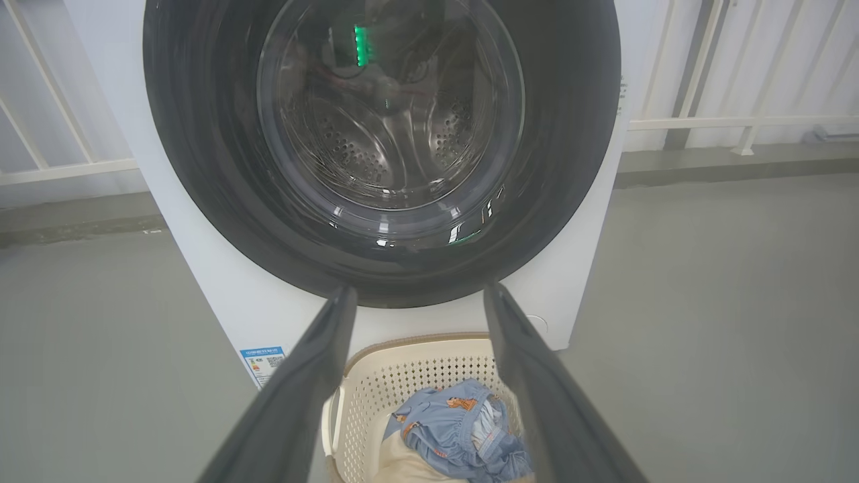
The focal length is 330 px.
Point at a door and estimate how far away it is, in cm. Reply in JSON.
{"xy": [201, 167], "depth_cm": 33.9}
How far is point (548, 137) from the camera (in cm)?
36.9
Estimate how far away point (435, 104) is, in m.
0.408
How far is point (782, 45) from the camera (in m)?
1.115
